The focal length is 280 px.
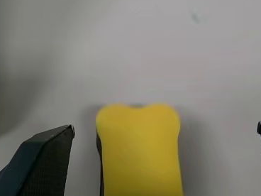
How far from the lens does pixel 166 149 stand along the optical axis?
121mm

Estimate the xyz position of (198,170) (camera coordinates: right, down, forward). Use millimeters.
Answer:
(32, 34, 130)

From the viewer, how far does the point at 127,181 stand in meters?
0.112

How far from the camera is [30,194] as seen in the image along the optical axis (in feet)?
0.216

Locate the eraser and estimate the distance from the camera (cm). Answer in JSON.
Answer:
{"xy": [141, 188], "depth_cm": 11.2}

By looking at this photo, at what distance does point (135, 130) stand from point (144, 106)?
0.041 ft

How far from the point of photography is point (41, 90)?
129 millimetres

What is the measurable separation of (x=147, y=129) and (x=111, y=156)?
2.0 cm

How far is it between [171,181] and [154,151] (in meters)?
0.015

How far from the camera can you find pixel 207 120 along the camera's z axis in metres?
0.140

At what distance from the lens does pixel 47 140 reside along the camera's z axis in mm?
80

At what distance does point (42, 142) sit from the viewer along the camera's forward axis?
7.7cm

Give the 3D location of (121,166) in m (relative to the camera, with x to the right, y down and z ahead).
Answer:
(-0.004, 0.028, 0.115)

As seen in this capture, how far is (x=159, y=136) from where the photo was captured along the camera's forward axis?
0.402 ft

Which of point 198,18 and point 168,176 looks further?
point 198,18

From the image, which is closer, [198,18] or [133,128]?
[133,128]

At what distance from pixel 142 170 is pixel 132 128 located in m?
0.019
